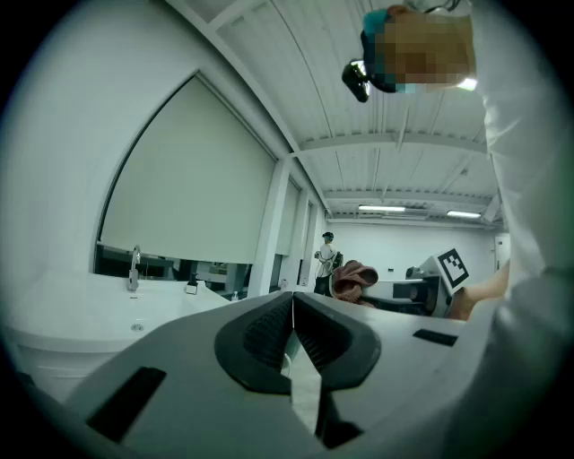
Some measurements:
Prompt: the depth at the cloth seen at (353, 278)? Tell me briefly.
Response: The distance between the lens and the cloth seen at (353, 278) is 0.18 m.

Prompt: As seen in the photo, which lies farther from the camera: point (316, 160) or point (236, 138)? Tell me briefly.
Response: When point (316, 160) and point (236, 138) are compared by camera distance, the farther is point (316, 160).

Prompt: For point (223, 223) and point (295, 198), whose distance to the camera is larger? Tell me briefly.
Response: Of the pair point (223, 223) and point (295, 198), the one farther out is point (295, 198).

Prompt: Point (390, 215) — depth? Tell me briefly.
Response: Along the camera's viewing axis, point (390, 215) is 3.48 m out.

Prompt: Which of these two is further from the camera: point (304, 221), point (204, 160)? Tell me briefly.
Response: Seen from the camera, of point (304, 221) and point (204, 160) the further one is point (304, 221).

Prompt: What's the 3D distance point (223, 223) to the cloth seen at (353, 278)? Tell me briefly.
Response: The cloth seen at (353, 278) lies at a distance from point (223, 223) of about 1.35 m.

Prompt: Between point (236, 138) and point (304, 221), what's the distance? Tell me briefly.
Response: Measured in 3D, the distance from point (236, 138) to point (304, 221) is 2.00 m.

